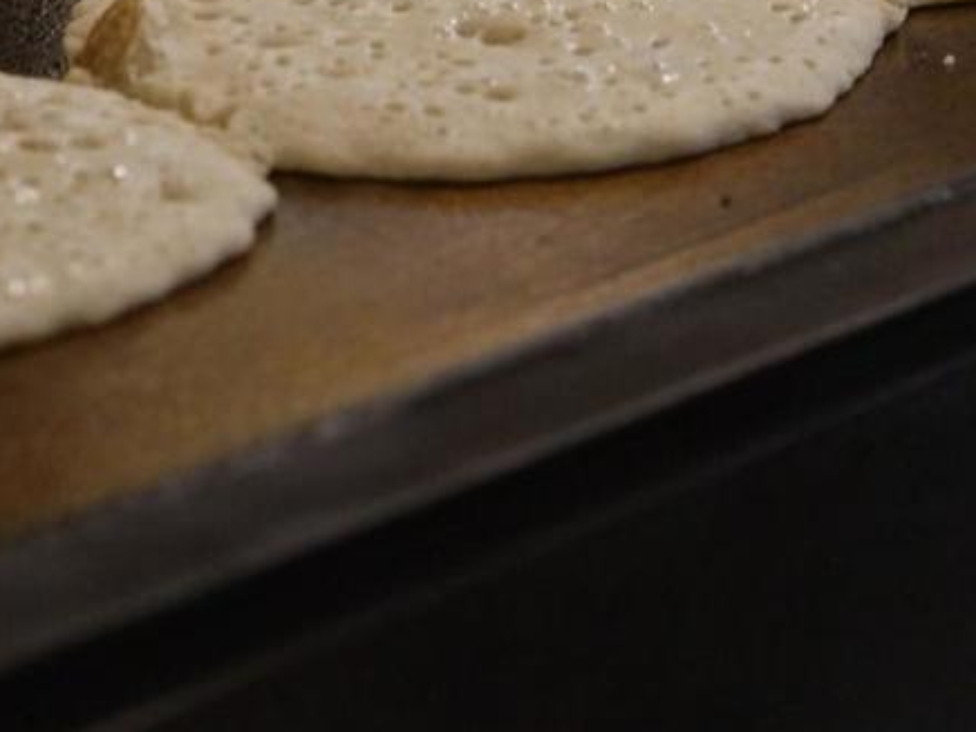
[request] Depth reading at the pale uncooked pancake at 477,34?
Options: 621 mm | 188 mm | 1129 mm | 342 mm
[reply] 621 mm
